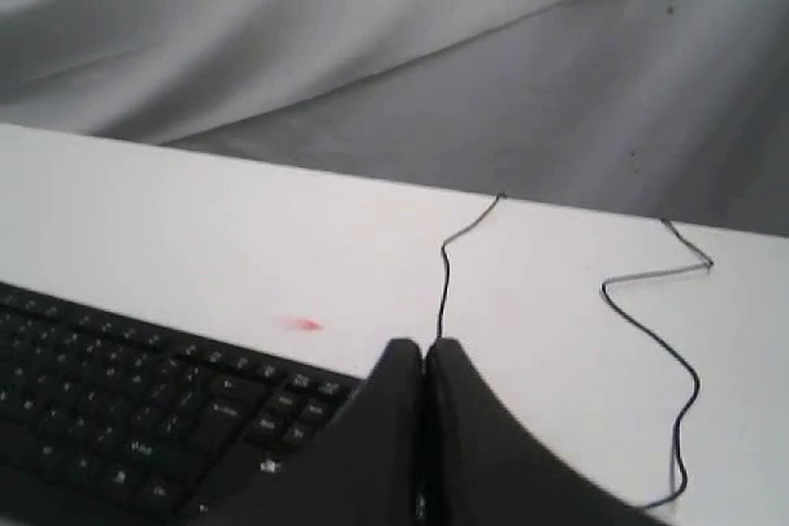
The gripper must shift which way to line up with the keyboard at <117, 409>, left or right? Left.
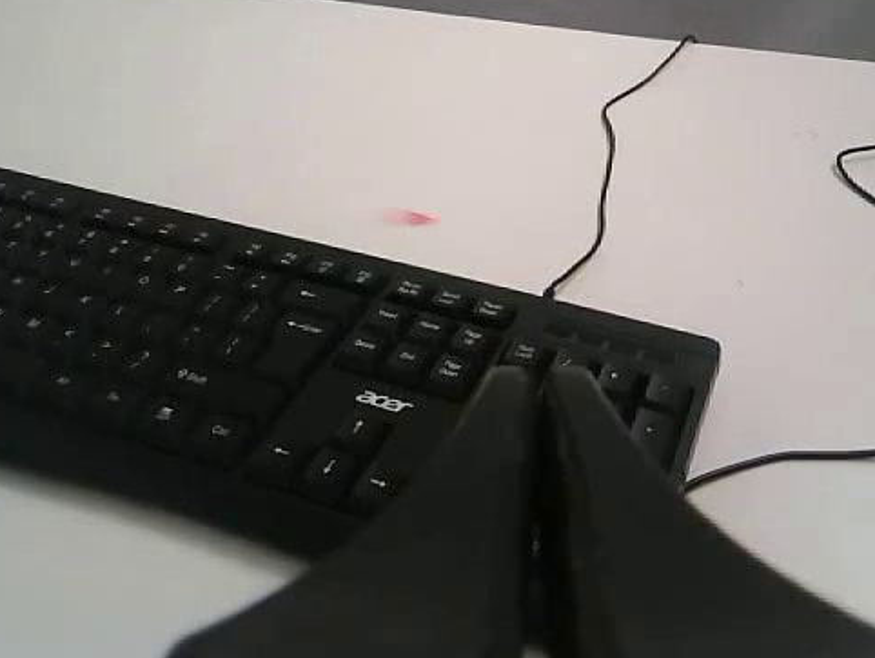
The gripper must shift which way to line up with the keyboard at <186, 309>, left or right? Left.
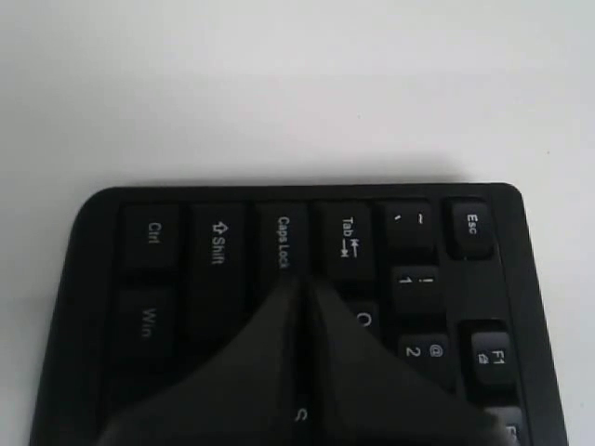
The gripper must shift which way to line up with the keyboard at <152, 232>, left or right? Left.
